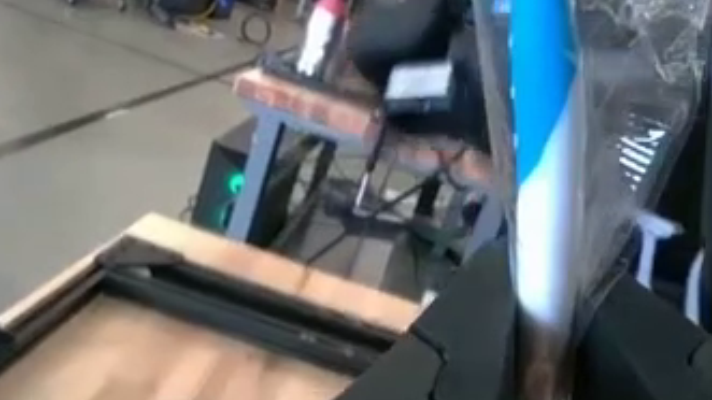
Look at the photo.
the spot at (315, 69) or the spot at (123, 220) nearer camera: The spot at (315, 69).
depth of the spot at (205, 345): 0.6 metres.
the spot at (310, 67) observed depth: 1.9 metres.
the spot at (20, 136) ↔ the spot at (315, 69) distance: 1.9 metres.
